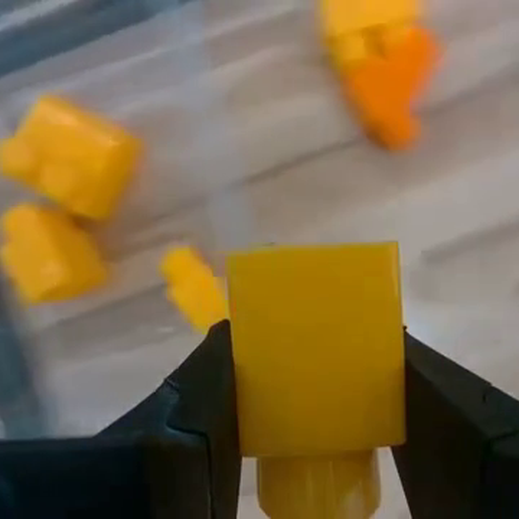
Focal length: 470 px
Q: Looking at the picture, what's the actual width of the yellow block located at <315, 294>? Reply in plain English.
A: I'd say 3.2 centimeters.
